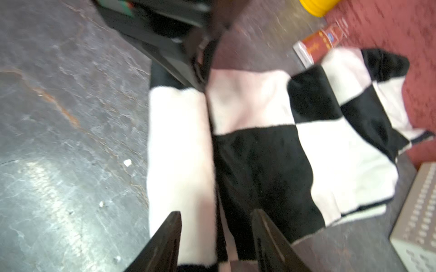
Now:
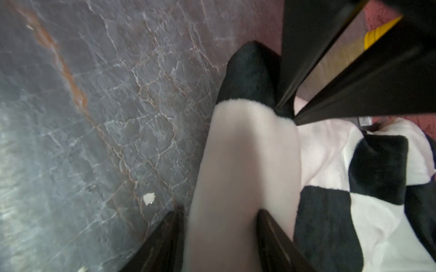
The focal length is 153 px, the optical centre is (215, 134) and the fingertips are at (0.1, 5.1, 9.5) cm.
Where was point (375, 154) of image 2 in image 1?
[301, 87]
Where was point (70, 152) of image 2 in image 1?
[78, 148]
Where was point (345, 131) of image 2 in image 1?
[270, 79]
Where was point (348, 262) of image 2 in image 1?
[299, 175]
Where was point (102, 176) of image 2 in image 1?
[97, 156]
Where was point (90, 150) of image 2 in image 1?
[87, 145]
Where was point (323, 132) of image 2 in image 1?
[245, 86]
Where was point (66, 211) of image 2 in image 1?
[85, 177]
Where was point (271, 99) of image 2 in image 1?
[173, 81]
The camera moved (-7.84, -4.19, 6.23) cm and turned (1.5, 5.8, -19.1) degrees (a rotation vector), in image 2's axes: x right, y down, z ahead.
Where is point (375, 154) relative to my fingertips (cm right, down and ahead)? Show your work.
Same point in image 1: (301, 87)
Lens distortion: small
With the camera's turn undone = (301, 87) rotated by (-1.5, -5.8, 19.1) degrees = (291, 120)
Parallax in x = 291 - 375 = -84 px
Pixels from centre = 291 - 215 = 76 px
Depth = (focal length * move right - pixels from centre * move ahead) / parallax = (153 * (-7.84) - 76 * 6.23) / (-84) = (-1199.52 - 473.48) / (-84) = -1673 / (-84) = 19.9 cm
Right of the camera = (x - centre x) * depth / focal length = (375 - 215) * 19.9 / 153 = 20.8 cm
Down from the camera = (y - centre y) * depth / focal length = (154 - 134) * 19.9 / 153 = 2.6 cm
Offset = (right, down, depth) - fingertips = (20.8, 2.6, 19.9) - (0.1, 5.1, 9.5) = (20.7, -2.5, 10.4) cm
If I closed now, would that point be between the fingertips? no
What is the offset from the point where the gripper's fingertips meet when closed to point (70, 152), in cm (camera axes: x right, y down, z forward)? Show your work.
Same point in image 1: (78, 148)
Lens distortion: small
With the camera's turn undone = (78, 148) rotated by (-1.5, -5.8, 19.1) degrees = (50, 101)
Parallax in y = 101 - 152 = -51 px
Pixels from centre = 101 - 134 = -33 px
Depth = (focal length * move down - pixels from centre * move ahead) / parallax = (153 * (-4.19) - (-33) * 6.23) / (-51) = (-641.07 - (-205.59)) / (-51) = -435.48 / (-51) = 8.5 cm
Right of the camera = (x - centre x) * depth / focal length = (70 - 215) * 8.5 / 153 = -8.1 cm
Down from the camera = (y - centre y) * depth / focal length = (152 - 134) * 8.5 / 153 = 1.0 cm
Offset = (right, down, depth) - fingertips = (-8.1, 1.0, 8.5) - (0.1, 5.1, 9.5) = (-8.2, -4.1, -1.0) cm
If I closed now, would that point be between the fingertips? no
